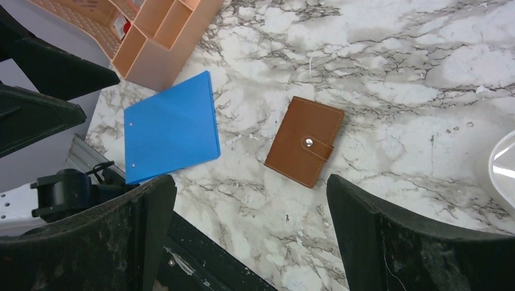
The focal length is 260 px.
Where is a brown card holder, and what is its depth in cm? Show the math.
Pixel: (301, 150)
Endpoints: (289, 178), (321, 103)
Apparent size = sqrt((321 - 289)**2 + (178 - 103)**2) = 82 px
Physical size ~ 10.3 cm
Distance from the camera = focal length * physical size / apparent size = 260 * 10.3 / 82 = 32.7 cm
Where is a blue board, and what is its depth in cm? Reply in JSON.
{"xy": [172, 142], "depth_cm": 48.2}
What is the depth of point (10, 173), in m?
0.624
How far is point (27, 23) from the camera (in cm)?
54.9
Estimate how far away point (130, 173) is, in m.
0.522
